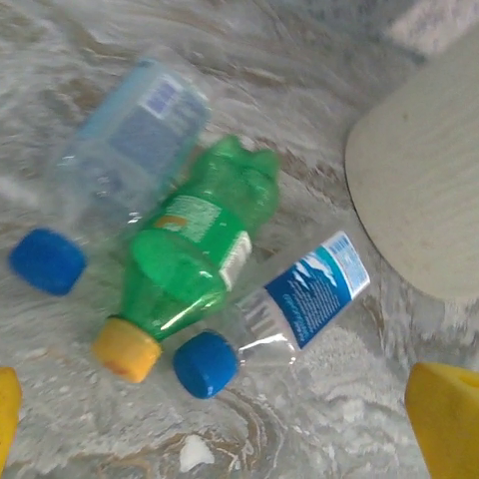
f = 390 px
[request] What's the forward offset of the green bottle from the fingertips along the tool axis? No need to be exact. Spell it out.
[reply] One hundred three millimetres
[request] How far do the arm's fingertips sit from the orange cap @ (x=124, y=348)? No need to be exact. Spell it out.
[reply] Ninety-three millimetres
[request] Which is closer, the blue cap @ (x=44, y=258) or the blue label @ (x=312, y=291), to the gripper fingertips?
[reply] The blue cap
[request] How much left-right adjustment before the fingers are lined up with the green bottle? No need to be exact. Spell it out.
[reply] Ten millimetres left
